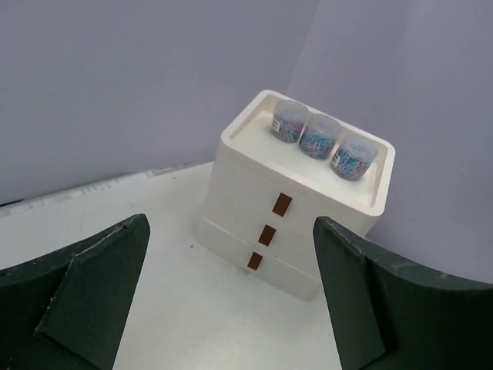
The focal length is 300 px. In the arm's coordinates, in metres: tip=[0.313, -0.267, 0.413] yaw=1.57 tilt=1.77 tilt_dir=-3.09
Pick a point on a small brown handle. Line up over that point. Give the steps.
Small brown handle: pixel (283, 202)
Spot straight below the gripper: below the picture
Error right in the picture ~ 0.124 m
Error up in the picture ~ 0.250 m
Picture right, in the arm's axes = (cos(yaw), sin(yaw)) = (cos(1.57), sin(1.57)) = (0.001, 1.000)
Picture up, in the arm's axes = (-sin(yaw), cos(yaw)) = (-1.000, 0.001)
Move = error right * picture right + error up * picture up = 0.124 * (0.001, 1.000) + 0.250 * (-1.000, 0.001) = (-0.250, 0.124) m
Goal = tip + move = (0.313, -0.267) + (-0.250, 0.124) = (0.063, -0.143) m
Distance to move = sqrt((-0.250)**2 + 0.124**2) = 0.279 m
Lined up before moving (within 0.02 m)? 0.279 >= 0.02, so no
